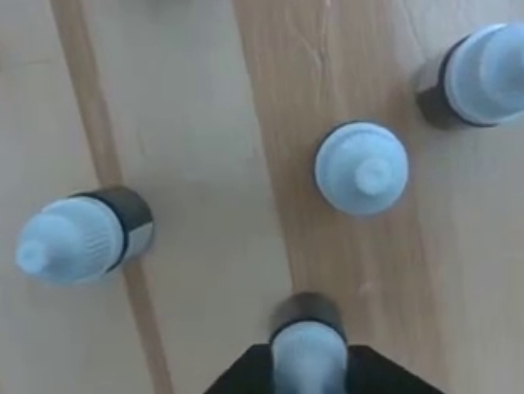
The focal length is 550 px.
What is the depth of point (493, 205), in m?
0.14
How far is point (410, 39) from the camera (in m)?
0.13
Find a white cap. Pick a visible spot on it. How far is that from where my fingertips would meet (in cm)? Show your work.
Where the fingertips would meet: pixel (310, 363), depth ≈ 10.9 cm
White cap: pixel (72, 240), depth ≈ 10.2 cm
Ahead = object depth - fingertip depth = 10.2 - 10.9 = -0.7 cm
Right of the fingertips ≈ -4.5 cm
Down from the fingertips ≈ -2.4 cm
Distance = √(ahead² + right² + down²) = √((-0.7)² + (-4.5)² + (-2.4)²) = 5.1 cm
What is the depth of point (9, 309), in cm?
15.1
